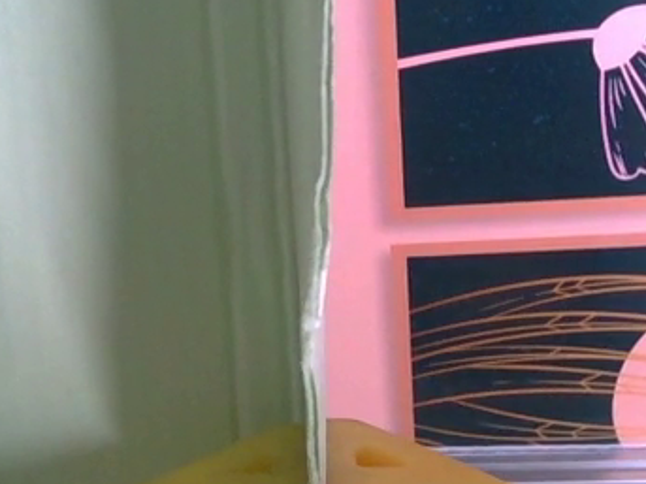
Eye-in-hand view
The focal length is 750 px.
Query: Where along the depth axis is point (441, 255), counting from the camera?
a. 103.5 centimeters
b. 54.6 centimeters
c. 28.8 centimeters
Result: b
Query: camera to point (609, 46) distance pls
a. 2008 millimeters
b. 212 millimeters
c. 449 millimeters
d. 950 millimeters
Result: c
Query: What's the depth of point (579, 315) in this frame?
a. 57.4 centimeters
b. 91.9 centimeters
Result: a
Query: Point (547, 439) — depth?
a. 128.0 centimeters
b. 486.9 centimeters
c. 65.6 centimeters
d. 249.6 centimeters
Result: c
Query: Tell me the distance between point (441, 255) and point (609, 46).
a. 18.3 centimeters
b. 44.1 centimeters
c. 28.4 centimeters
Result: a
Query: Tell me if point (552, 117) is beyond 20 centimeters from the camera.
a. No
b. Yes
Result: b
